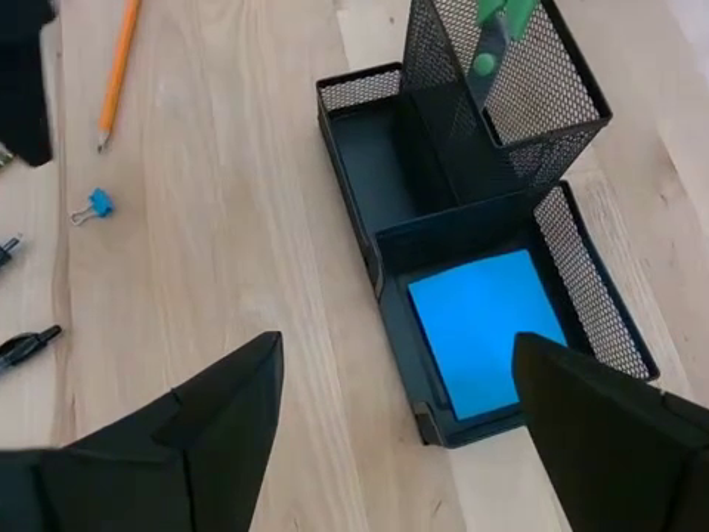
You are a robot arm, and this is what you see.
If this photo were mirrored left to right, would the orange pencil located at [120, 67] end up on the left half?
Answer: no
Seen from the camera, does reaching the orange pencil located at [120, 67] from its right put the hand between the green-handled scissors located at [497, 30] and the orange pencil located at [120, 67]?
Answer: yes
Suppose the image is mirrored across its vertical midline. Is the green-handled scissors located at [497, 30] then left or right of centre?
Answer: left
